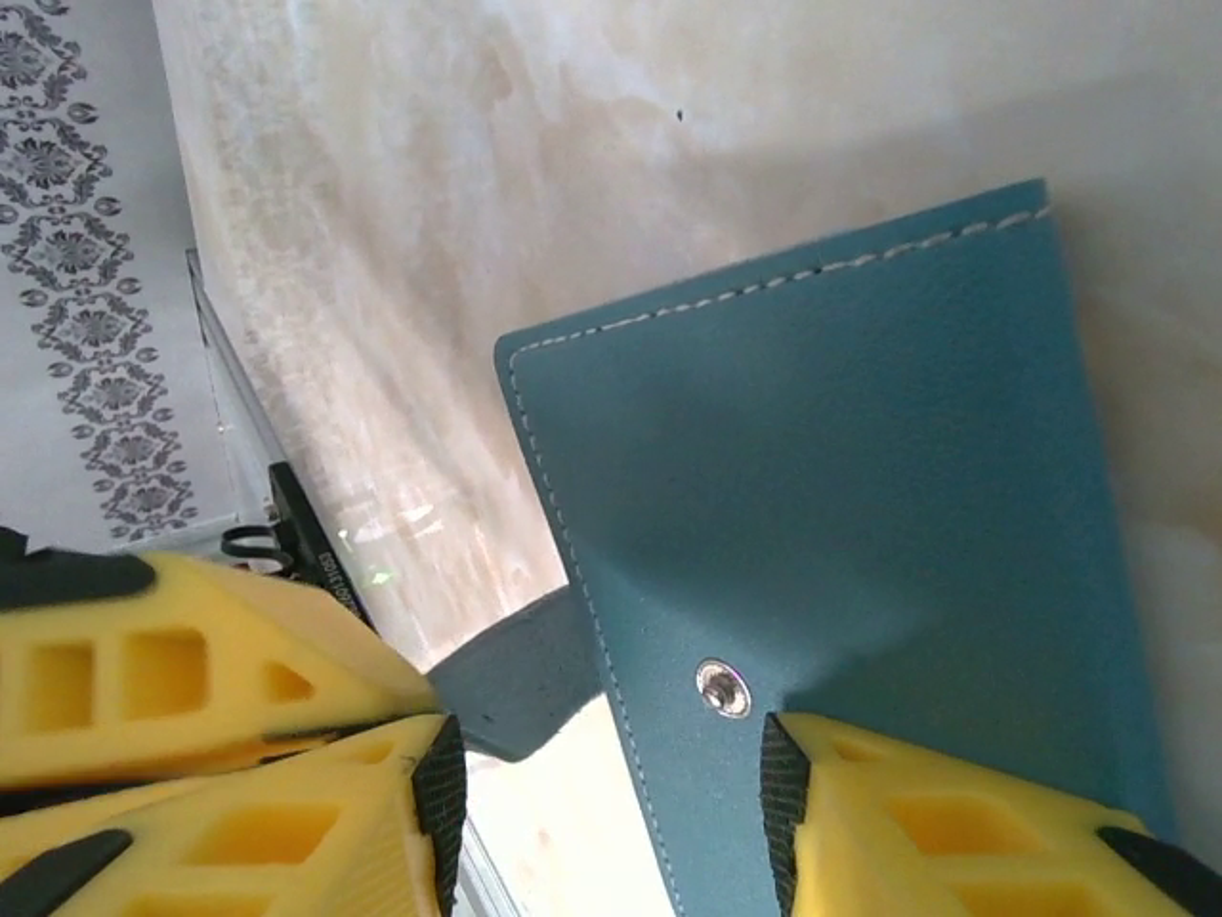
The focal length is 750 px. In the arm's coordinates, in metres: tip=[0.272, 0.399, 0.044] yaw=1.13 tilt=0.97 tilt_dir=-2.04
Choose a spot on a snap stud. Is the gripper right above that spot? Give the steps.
Snap stud: at (720, 688)
Spot straight below the gripper: (703, 704)
Gap right in the image ≈ 0.003 m
Gap up in the image ≈ 0.004 m
Image right, in the arm's axes = (cos(yaw), sin(yaw)) = (cos(1.13), sin(1.13)) = (0.427, 0.904)
Image up, in the arm's axes = (-sin(yaw), cos(yaw)) = (-0.904, 0.427)
Move = gap right × image right + gap up × image up = 0.003 × (0.427, 0.904) + 0.004 × (-0.904, 0.427) = (-0.002, 0.004) m
Target = tip + move = (0.272, 0.399) + (-0.002, 0.004) = (0.270, 0.403) m
Length of the move = √((-0.002)² + 0.004²) = 0.004 m
Lined up (within 0.02 m)? 0.004 < 0.02, so yes
